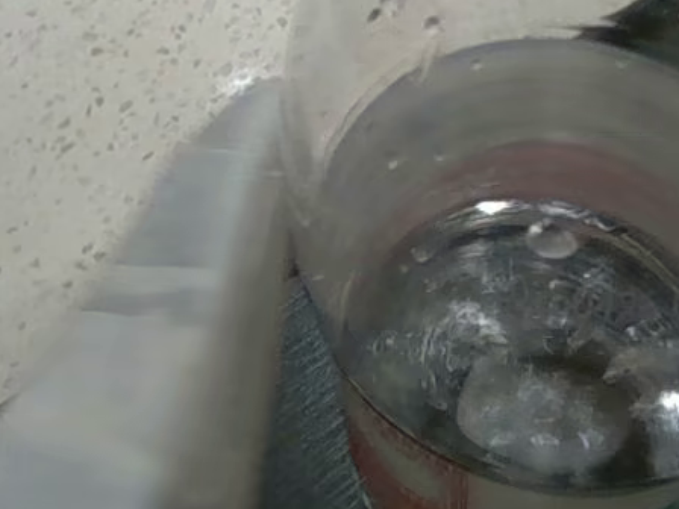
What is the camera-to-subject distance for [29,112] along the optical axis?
32.1 centimetres

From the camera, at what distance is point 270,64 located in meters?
0.320

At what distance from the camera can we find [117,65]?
32.7 centimetres

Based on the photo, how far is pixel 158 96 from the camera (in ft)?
1.043

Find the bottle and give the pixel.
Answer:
(593, 209)

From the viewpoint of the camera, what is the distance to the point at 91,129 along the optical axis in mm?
315
